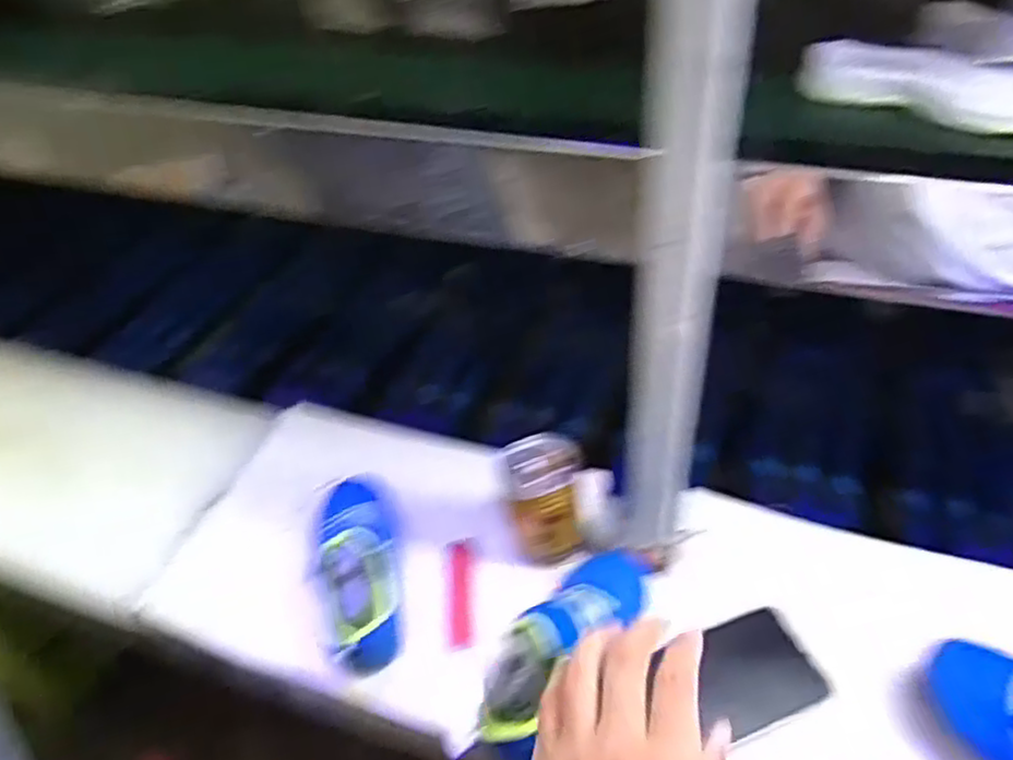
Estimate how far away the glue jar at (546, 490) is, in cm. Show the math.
Edges: (540, 433), (542, 565)
Physical size parallel to the image plane ≈ 10.7 cm
Size in pixels = sqrt((542 - 540)^2 + (565 - 433)^2) = 132 px
Focal length ≈ 760 px
Distance from the camera = focal length * physical size / size in pixels = 760 * 10.7 / 132 = 61.6 cm
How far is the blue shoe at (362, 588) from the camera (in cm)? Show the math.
Edges: (356, 477), (361, 675)
Physical size parallel to the image plane ≈ 15.4 cm
Size in pixels = sqrt((361 - 356)^2 + (675 - 477)^2) = 198 px
Distance from the camera = focal length * physical size / size in pixels = 760 * 15.4 / 198 = 59.1 cm
